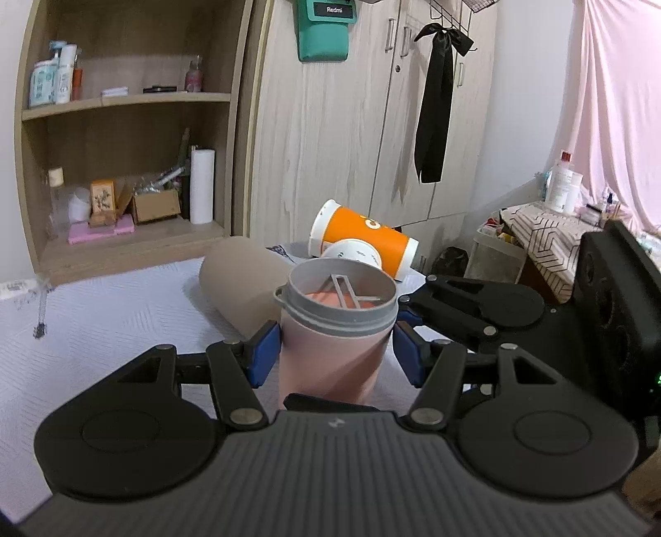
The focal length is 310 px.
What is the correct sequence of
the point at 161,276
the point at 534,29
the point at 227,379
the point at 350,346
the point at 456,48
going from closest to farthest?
1. the point at 227,379
2. the point at 350,346
3. the point at 161,276
4. the point at 456,48
5. the point at 534,29

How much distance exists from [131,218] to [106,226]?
76 mm

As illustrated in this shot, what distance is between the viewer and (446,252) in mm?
1389

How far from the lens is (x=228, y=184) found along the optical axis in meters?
0.67

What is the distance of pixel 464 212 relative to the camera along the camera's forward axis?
1.42 m

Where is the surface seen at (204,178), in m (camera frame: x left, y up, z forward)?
(0.309, 0.182, 0.674)

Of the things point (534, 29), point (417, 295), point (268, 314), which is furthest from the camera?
point (534, 29)

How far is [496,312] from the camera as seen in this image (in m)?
0.16

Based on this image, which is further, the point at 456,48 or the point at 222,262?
the point at 456,48

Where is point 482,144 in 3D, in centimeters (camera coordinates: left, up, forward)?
(-71.3, 53.0, 129.4)

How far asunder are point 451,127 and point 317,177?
66.0 centimetres

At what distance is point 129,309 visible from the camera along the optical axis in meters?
0.27

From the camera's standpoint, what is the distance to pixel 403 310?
191 mm

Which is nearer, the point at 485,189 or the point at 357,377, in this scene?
the point at 357,377

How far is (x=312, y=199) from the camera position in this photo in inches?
29.76

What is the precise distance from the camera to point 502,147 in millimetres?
1222

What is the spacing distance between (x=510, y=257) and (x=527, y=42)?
3.425 ft

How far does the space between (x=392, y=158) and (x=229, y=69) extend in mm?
531

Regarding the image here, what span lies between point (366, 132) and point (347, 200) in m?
0.19

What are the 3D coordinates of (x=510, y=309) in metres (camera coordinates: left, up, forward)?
(-0.103, -0.032, 0.158)

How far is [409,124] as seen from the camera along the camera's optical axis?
2.841 ft

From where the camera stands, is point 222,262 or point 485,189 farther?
point 485,189

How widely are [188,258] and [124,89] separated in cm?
43.0
